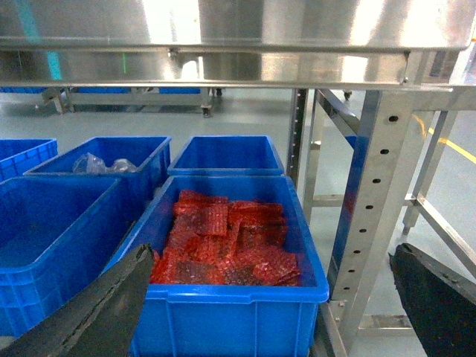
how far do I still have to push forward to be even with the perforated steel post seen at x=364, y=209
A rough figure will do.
~32 cm
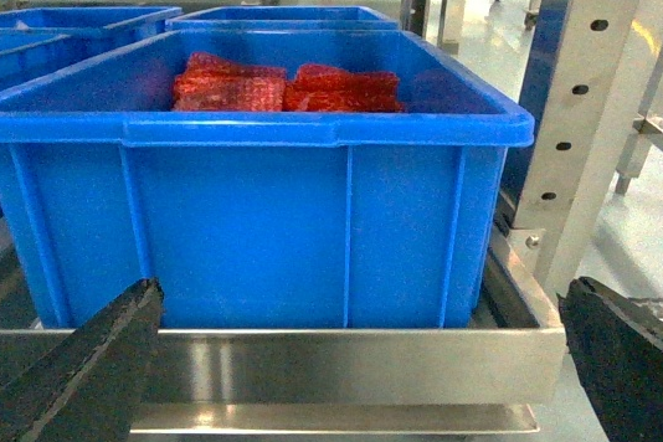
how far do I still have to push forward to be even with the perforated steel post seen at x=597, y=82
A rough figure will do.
~29 cm
